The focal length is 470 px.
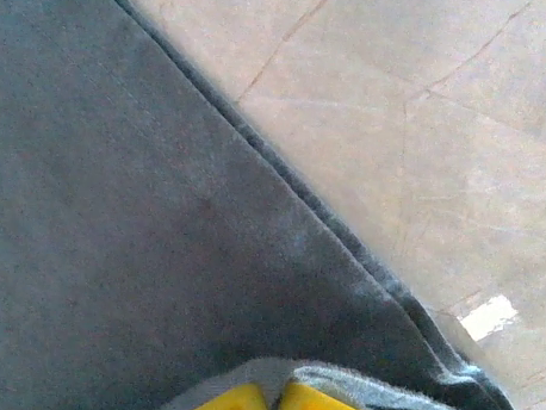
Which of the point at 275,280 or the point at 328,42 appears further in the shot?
the point at 275,280

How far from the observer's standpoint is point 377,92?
0.119 metres

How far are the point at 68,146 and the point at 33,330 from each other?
0.253 ft

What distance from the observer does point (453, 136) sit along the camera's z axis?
0.389 ft

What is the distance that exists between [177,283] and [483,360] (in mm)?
98

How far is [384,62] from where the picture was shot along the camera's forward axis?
11.6cm

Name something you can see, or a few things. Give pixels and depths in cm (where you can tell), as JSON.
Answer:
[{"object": "grey cloth", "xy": [283, 376]}, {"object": "hem", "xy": [414, 330], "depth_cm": 13.6}]

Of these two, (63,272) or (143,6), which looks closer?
(143,6)

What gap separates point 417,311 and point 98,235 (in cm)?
10.2

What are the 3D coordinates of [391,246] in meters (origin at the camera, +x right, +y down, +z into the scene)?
(0.033, 0.012, 0.132)

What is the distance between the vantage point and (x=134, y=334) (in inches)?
6.37

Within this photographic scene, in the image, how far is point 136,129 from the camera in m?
0.135

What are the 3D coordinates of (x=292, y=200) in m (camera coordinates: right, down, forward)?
(0.006, -0.001, 0.133)

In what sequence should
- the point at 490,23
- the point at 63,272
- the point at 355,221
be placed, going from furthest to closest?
1. the point at 63,272
2. the point at 355,221
3. the point at 490,23

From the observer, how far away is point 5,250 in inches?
6.29

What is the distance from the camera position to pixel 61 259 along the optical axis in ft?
0.513

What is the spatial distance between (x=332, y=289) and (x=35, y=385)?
0.426 ft

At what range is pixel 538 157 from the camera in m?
0.117
